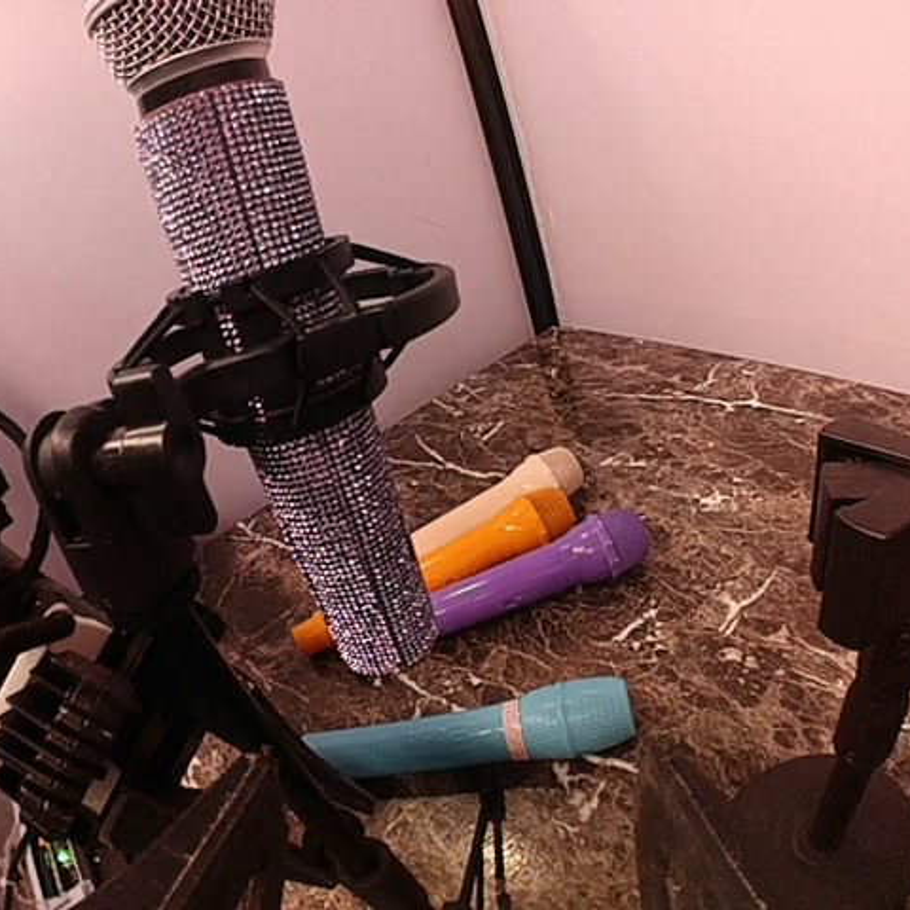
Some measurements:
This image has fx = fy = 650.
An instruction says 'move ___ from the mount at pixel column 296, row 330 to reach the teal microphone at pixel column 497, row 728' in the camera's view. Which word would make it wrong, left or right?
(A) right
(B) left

(B)

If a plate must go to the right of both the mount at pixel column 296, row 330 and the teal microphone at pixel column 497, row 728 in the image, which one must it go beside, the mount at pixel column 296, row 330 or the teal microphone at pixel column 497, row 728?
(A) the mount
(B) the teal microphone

(B)

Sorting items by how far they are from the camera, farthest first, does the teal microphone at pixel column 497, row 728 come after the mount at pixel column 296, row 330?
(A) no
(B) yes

(A)

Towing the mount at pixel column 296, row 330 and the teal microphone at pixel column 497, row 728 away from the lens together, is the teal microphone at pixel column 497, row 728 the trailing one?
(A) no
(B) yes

(A)

